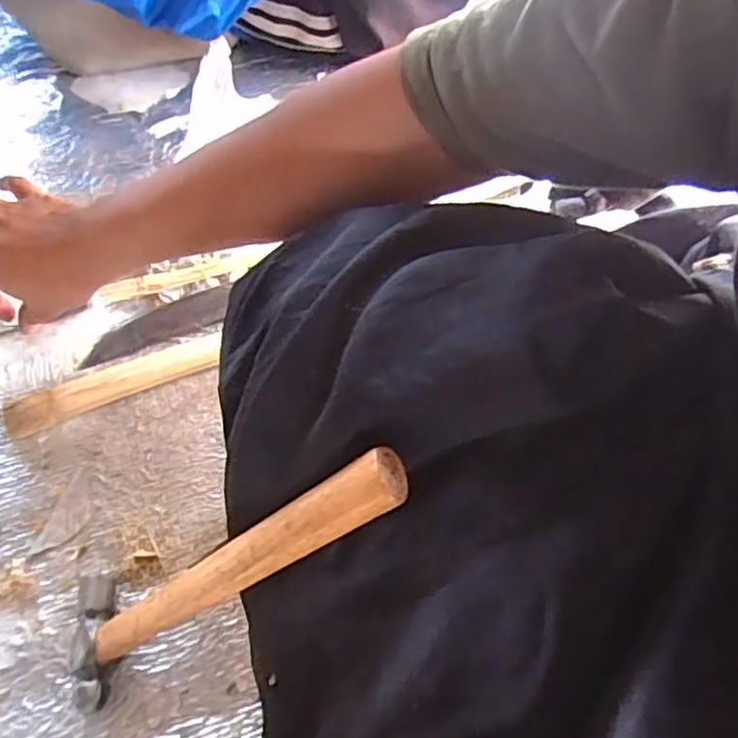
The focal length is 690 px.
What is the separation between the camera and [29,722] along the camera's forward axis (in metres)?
0.406

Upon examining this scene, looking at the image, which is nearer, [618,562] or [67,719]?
[618,562]

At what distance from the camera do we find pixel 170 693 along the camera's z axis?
0.419 meters

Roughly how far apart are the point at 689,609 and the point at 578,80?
0.222 metres

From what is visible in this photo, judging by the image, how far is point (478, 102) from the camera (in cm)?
32.0

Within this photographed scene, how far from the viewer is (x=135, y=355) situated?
1.698 feet

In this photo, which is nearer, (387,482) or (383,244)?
(387,482)

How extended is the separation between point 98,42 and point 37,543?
0.484 metres

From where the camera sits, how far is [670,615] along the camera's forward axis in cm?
29.4

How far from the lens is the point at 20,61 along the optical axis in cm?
67.9

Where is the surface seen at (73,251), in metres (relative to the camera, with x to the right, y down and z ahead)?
(-0.192, -0.077, 0.432)

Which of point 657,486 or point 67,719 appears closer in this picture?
point 657,486

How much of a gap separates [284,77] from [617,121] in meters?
0.491

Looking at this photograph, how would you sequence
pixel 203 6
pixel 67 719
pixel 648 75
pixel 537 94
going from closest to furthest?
pixel 648 75 → pixel 537 94 → pixel 67 719 → pixel 203 6

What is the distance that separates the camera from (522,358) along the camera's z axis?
28.0 centimetres

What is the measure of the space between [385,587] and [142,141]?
50.5 cm

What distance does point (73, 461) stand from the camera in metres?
0.484

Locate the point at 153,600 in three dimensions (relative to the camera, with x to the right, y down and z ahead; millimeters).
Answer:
(-118, 125, 370)

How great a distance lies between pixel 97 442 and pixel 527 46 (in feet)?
1.252

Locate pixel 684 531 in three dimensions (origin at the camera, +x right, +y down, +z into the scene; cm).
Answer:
(12.9, 6.7, 29.8)

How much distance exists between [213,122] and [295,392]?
0.402 meters

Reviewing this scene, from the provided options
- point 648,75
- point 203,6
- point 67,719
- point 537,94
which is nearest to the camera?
point 648,75

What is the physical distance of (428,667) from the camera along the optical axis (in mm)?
307
